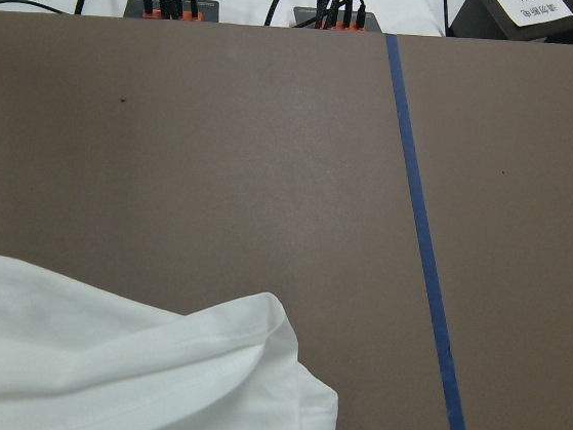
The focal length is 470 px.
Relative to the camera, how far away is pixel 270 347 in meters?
0.292

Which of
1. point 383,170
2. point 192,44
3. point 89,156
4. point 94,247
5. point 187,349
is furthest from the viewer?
point 192,44

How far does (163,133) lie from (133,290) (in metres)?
0.115

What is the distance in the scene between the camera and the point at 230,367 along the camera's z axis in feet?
0.880

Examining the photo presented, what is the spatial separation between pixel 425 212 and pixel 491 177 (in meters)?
0.067

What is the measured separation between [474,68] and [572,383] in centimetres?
26.0

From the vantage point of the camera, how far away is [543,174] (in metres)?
0.371

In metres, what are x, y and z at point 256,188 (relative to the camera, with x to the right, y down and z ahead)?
(-0.021, -0.019, 0.333)

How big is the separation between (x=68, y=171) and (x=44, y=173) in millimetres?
15

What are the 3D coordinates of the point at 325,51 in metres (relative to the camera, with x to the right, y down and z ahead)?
(0.032, -0.135, 0.392)

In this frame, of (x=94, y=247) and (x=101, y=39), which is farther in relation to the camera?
(x=101, y=39)

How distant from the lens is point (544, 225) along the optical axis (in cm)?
35.3

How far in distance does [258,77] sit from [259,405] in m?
0.239

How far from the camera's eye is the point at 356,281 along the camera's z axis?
316 millimetres

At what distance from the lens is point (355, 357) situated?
0.296 m

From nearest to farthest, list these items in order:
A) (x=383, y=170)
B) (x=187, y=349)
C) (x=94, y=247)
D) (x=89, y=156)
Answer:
(x=187, y=349)
(x=94, y=247)
(x=89, y=156)
(x=383, y=170)

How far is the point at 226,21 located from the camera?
20.53 inches

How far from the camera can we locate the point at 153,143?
33.7 cm

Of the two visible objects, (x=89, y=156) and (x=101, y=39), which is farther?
(x=101, y=39)

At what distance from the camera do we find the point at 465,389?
29.7cm

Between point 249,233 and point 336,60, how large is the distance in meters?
0.170

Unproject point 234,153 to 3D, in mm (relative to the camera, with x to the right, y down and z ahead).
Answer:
(-38, -44, 342)
